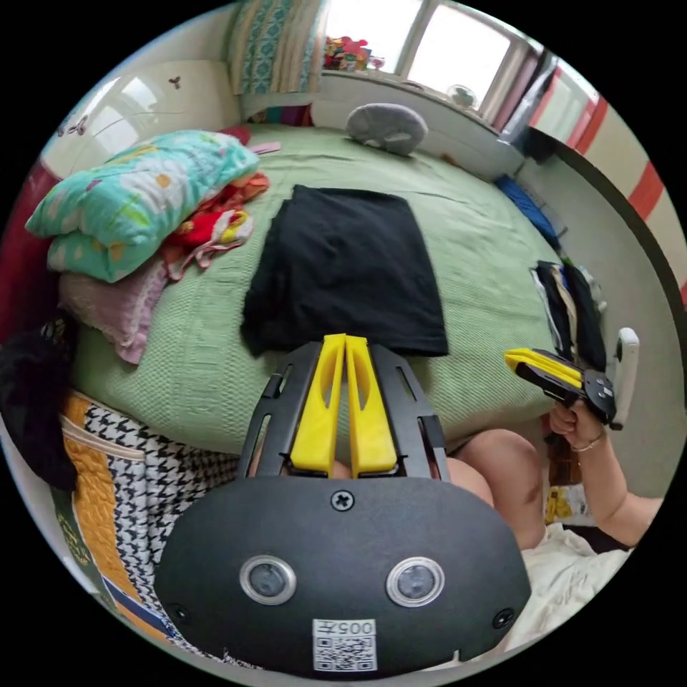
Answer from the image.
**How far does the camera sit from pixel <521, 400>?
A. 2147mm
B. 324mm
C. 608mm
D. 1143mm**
B. 324mm

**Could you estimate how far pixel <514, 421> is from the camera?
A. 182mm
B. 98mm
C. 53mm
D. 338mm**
D. 338mm

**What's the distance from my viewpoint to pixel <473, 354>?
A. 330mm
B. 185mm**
A. 330mm

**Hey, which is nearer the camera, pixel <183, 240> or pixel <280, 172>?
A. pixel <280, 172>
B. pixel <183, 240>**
B. pixel <183, 240>

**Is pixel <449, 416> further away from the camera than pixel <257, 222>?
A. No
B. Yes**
A. No

